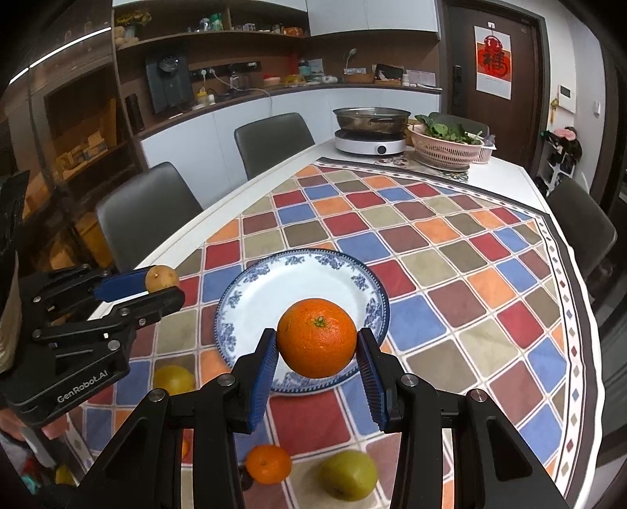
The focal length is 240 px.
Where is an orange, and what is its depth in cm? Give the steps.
Location: (317, 342)
Opposite edges: (276, 338), (356, 338)
Apparent size = 356 − 276 = 80 px
Actual size ≈ 3.8 cm
Depth = focal length × actual size / apparent size = 240 × 3.8 / 80 = 11.4 cm
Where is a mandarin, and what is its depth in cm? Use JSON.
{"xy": [268, 464], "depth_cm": 14.8}
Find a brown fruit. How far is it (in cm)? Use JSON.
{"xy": [160, 278], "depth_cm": 14.1}
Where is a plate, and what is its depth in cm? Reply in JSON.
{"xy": [274, 289], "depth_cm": 33.1}
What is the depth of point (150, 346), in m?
0.276
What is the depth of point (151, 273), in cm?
14.1
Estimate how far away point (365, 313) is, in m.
0.282
